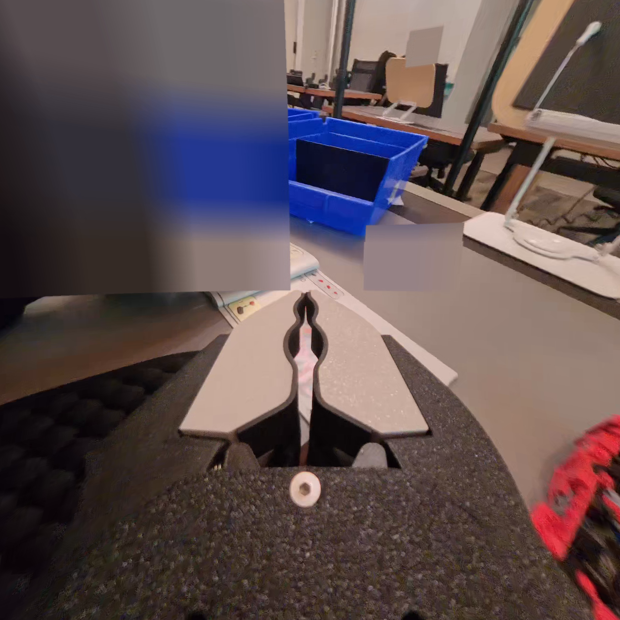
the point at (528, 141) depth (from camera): 123.0 centimetres
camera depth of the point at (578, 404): 21.1 centimetres
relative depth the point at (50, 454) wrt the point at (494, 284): -19.7 centimetres
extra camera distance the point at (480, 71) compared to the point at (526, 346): 365.7 centimetres
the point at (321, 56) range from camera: 471.9 centimetres
